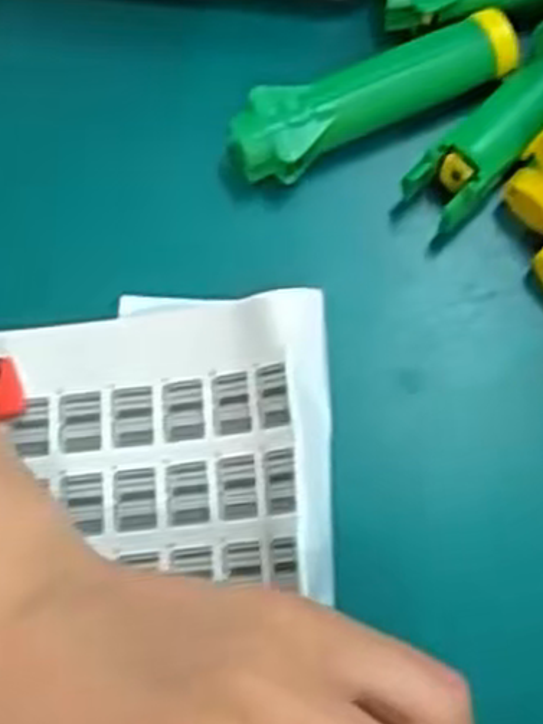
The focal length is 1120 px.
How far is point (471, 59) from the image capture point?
29.4cm

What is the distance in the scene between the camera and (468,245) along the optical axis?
0.994 ft

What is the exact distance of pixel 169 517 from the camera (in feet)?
0.921

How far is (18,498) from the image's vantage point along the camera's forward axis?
25.6 centimetres

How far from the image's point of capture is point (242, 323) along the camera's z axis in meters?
0.280

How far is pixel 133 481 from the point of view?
0.932ft

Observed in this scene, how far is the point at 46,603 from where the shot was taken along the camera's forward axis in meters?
0.242

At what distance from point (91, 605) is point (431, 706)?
7.2 centimetres

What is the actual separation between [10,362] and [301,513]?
0.084m

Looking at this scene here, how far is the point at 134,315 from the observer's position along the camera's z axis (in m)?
0.293

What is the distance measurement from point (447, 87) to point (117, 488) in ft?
0.444

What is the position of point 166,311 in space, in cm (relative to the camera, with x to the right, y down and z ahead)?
(-2.6, -1.3, 29.1)

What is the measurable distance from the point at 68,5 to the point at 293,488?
15.9 centimetres

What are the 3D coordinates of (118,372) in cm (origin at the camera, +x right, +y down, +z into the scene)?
(-3.8, 0.2, 28.9)

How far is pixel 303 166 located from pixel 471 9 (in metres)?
0.066

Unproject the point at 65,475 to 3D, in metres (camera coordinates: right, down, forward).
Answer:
(-0.050, 0.027, 0.287)

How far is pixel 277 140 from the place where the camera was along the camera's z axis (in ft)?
0.954
